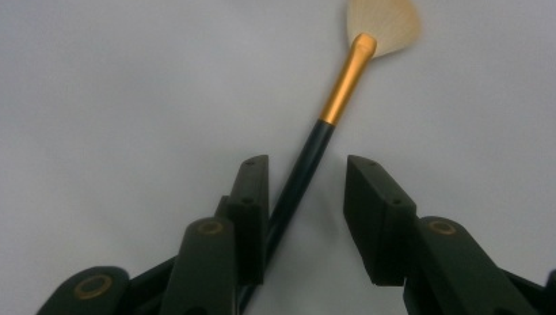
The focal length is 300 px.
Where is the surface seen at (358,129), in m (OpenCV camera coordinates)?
(0.032, -0.011, 0.117)

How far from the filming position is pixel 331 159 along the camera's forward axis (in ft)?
0.385

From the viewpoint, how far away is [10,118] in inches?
4.78

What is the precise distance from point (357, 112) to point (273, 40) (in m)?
0.044

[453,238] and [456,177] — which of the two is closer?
[453,238]

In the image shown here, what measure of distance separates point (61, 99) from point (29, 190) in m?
0.040

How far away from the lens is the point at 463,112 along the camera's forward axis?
115 millimetres

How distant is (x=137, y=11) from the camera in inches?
4.69

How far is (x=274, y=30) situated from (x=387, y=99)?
0.052 m

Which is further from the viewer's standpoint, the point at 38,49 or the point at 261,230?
the point at 38,49

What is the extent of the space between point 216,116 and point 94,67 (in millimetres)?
54

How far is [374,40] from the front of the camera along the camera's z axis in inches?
4.35

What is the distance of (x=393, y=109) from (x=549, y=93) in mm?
61

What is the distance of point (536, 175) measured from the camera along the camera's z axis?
115 mm

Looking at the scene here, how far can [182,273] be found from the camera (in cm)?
5.3

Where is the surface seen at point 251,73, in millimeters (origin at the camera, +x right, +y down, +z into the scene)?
(-10, -33, 118)

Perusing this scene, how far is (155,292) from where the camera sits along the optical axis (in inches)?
2.45

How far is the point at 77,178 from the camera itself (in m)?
0.121

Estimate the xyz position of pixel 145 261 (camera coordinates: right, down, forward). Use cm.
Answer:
(-5.4, 4.2, 12.0)

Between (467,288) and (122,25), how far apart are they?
5.53 inches

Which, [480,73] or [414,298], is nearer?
[414,298]
